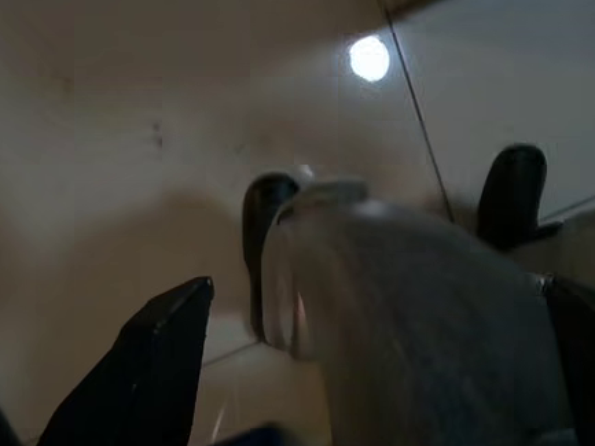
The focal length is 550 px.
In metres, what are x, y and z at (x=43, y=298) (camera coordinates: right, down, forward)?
(-0.250, 0.075, 0.559)

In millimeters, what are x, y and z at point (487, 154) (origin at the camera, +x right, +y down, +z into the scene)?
(212, -77, 602)

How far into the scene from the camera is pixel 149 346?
0.277 feet

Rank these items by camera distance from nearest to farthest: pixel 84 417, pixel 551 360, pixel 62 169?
pixel 84 417 → pixel 551 360 → pixel 62 169

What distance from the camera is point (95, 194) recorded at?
55.8 centimetres

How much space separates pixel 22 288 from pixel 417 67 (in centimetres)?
45.8

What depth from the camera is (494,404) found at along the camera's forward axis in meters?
0.10

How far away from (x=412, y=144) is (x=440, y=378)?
50.2cm

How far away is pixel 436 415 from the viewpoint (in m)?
0.11

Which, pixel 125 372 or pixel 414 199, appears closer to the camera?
pixel 125 372

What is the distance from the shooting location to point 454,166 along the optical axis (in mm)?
601

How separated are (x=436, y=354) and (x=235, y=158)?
47.0 cm

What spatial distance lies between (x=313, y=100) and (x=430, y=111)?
0.420 ft

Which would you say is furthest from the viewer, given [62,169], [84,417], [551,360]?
[62,169]

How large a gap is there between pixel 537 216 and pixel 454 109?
0.518ft

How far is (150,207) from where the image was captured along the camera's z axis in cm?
56.7

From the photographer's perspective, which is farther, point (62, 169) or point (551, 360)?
point (62, 169)

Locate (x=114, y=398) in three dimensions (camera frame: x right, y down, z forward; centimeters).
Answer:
(-2.5, 2.4, 7.6)

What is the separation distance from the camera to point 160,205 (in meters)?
0.57

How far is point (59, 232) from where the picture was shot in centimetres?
55.4

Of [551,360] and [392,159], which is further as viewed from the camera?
[392,159]

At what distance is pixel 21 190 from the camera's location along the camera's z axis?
54.5cm

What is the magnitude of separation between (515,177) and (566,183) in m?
0.11
